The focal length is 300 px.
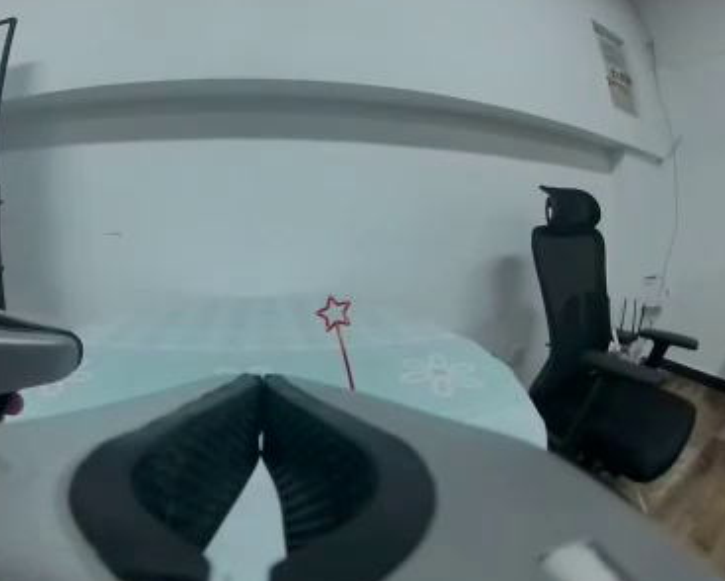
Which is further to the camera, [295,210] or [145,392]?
[295,210]

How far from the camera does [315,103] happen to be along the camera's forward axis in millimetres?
943

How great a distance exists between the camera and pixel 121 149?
0.715 metres

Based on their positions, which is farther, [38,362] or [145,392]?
[145,392]

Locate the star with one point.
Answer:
(334, 313)

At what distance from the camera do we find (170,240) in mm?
866

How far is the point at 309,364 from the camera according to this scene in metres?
0.610

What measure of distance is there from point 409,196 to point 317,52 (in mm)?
634

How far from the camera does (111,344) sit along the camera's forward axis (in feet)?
1.730

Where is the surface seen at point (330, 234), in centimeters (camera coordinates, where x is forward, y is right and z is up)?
(107.8, -11.0, 20.2)

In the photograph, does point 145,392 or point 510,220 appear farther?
point 510,220

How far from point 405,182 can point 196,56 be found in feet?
2.894

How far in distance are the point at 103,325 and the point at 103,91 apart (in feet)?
2.486

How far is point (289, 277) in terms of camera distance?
41.65 inches

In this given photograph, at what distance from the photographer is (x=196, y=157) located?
830 millimetres

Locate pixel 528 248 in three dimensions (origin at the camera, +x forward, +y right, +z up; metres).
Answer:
(1.470, 0.819, 0.177)

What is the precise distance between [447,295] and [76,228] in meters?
1.499

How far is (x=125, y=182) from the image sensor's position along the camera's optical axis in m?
0.752
